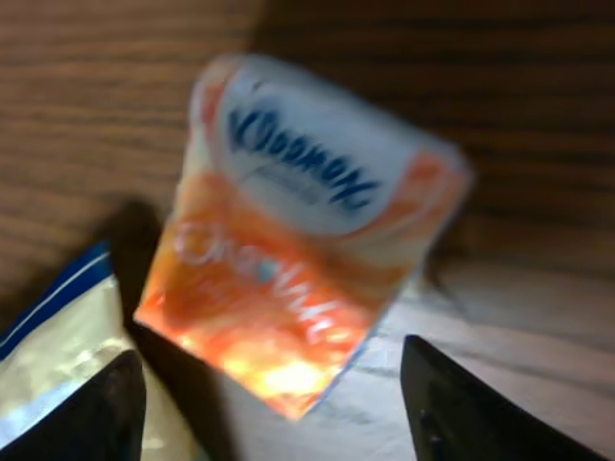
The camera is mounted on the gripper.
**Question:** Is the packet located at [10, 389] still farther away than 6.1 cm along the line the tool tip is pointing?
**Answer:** No.

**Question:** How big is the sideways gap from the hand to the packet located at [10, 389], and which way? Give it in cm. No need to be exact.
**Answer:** The sideways correction needed to align the end effector with the packet located at [10, 389] is 8 cm left.

